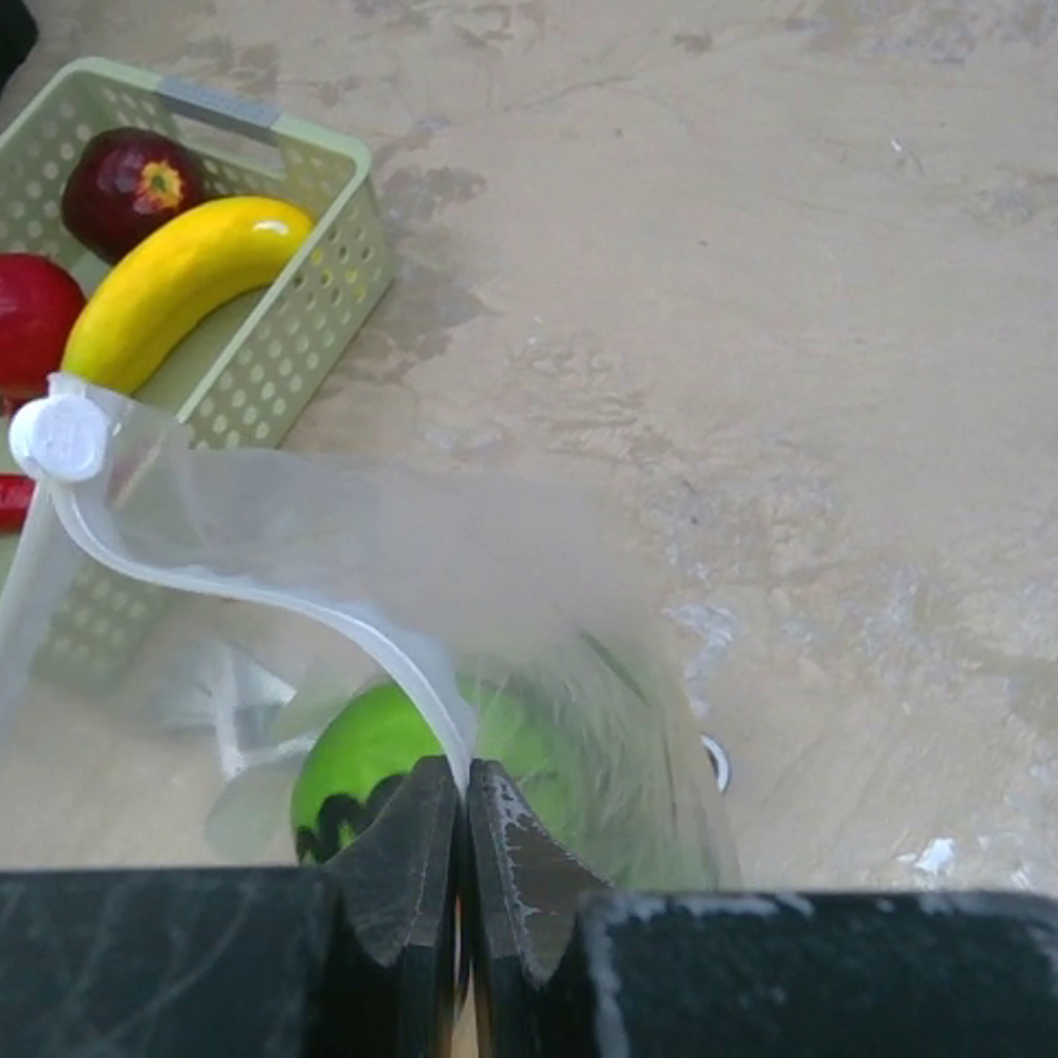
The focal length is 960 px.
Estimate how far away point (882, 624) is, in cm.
40.1
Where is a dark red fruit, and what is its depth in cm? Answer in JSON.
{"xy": [133, 186], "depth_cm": 48.3}
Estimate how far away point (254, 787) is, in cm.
40.8
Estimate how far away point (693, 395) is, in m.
0.460
